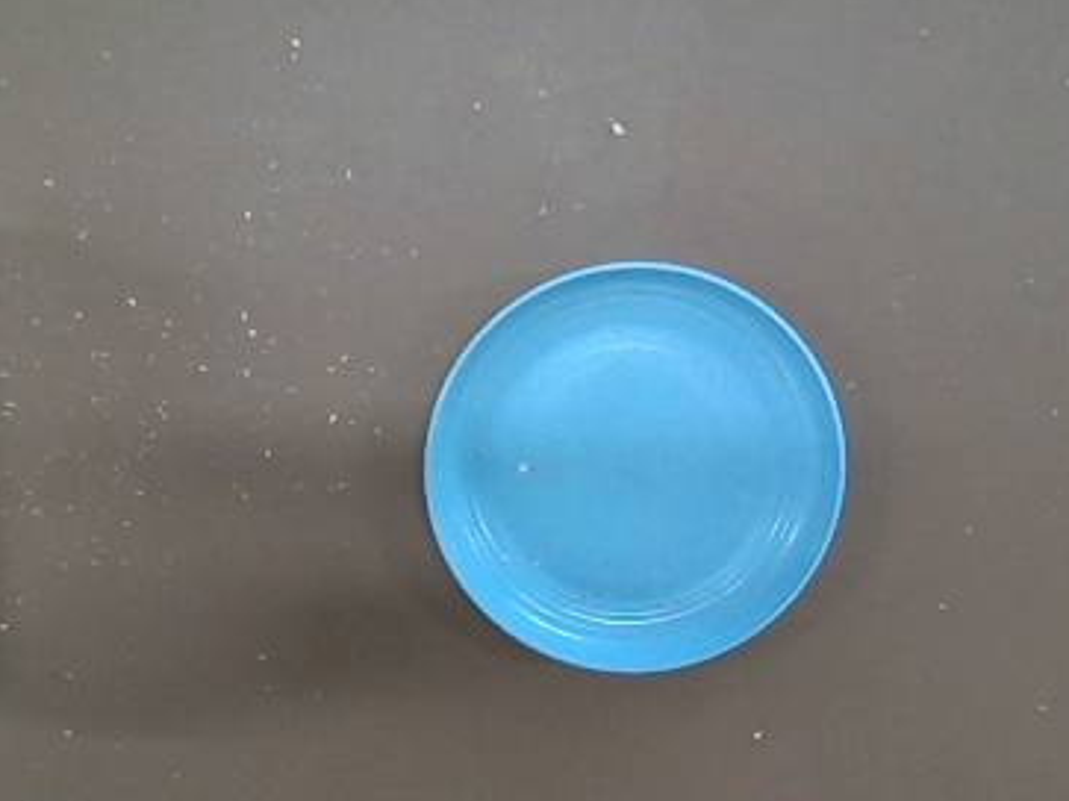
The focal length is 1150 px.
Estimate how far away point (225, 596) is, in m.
0.572
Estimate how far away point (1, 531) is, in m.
0.566
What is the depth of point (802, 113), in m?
0.536
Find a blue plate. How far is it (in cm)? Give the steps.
Pixel: (634, 466)
Endpoints: (425, 468), (846, 468)
Size in pixels = 846 - 425 = 421 px
True size ≈ 19.9 cm
Depth = focal length × true size / size in pixels = 1150 × 19.9 / 421 = 54.4 cm
